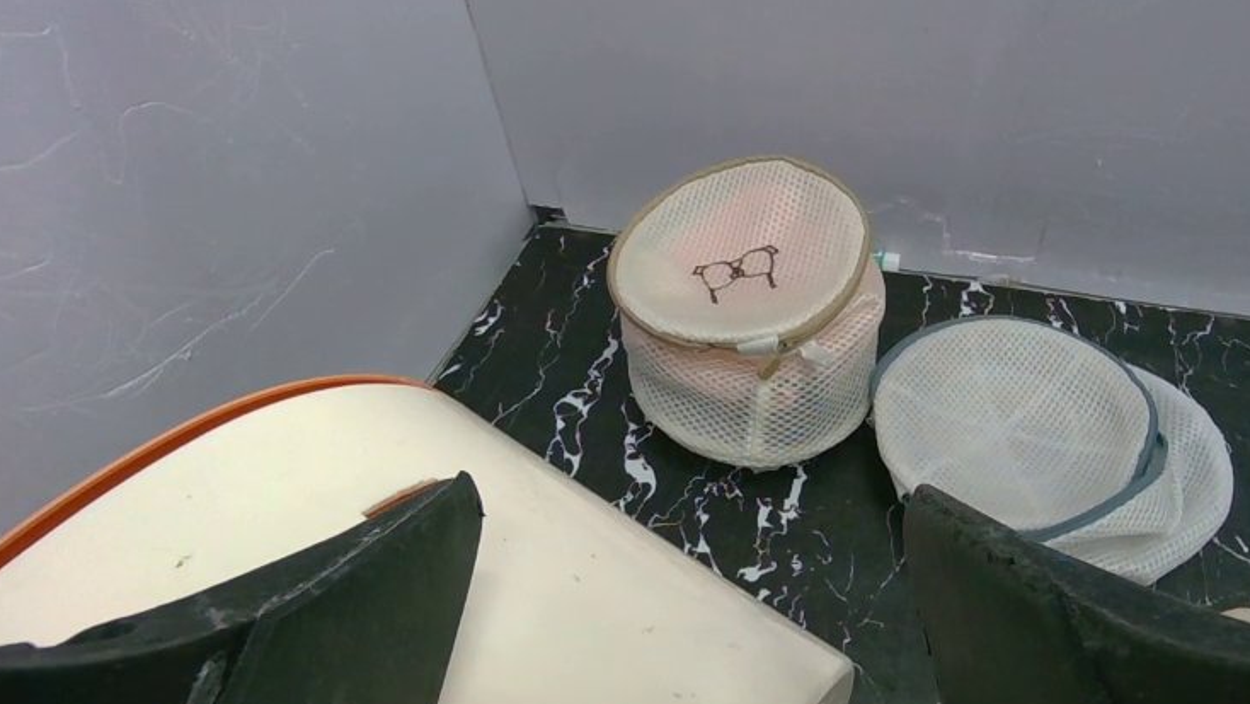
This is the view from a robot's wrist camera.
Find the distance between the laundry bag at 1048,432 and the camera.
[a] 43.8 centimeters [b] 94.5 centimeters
[a]
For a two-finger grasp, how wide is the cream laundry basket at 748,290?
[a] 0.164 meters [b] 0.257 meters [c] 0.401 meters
[a]
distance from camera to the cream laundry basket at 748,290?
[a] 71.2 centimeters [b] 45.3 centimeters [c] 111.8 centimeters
[b]
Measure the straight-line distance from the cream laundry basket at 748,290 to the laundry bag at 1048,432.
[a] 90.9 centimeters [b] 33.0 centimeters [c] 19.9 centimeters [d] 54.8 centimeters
[c]
